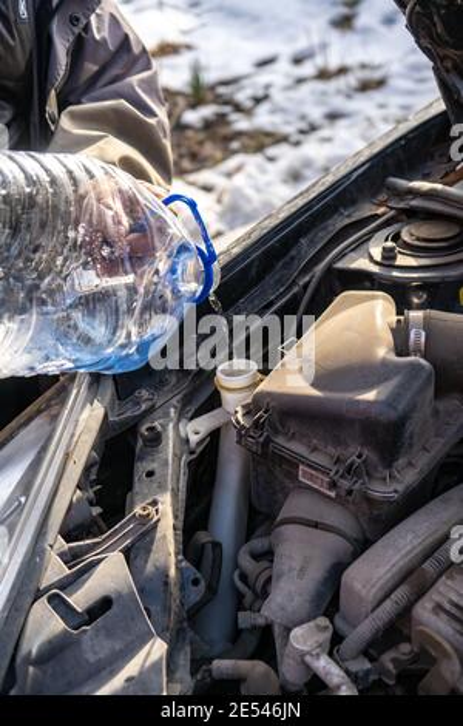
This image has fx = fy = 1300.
(1) How far do you reckon the metal bracket near (x=113, y=536) is from the rubber hose near (x=395, y=604)? Answer in a sentence.
Solution: They're about 0.31 m apart.
(2) Going by depth from the camera, is the rubber hose near (x=395, y=604) the nearer one relative to the white plastic tube near (x=227, y=505)?
Solution: yes
(3) i need the depth for the metal bracket near (x=113, y=536)
Answer in a sentence.
Solution: Its depth is about 1.41 m.
(4) Which object lies further away from the lens, pixel (x=22, y=386) or pixel (x=355, y=482)? Answer in a sentence.
Solution: Pixel (x=22, y=386) lies farther out.
(5) Give me the direct distance from the white plastic tube near (x=227, y=505) to pixel (x=22, y=386). Tell me briefly.
Solution: approx 0.40 m
(6) what depth is pixel (x=281, y=610) at
Tell me briefly.
Solution: Around 1.38 m.
